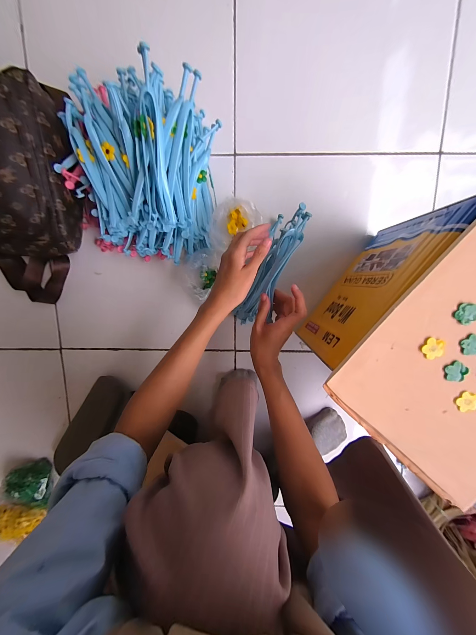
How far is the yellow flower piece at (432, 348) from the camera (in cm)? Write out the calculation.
Edges: (419, 348), (445, 348)
Real size ≈ 2.7 cm
Apparent size = 445 - 419 = 26 px
Focal length ≈ 230 px
Distance from the camera = focal length * real size / apparent size = 230 * 2.7 / 26 = 23.9 cm
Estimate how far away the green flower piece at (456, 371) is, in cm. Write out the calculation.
Edges: (443, 371), (469, 371)
Real size ≈ 2.9 cm
Apparent size = 469 - 443 = 26 px
Distance from the camera = focal length * real size / apparent size = 230 * 2.9 / 26 = 25.7 cm
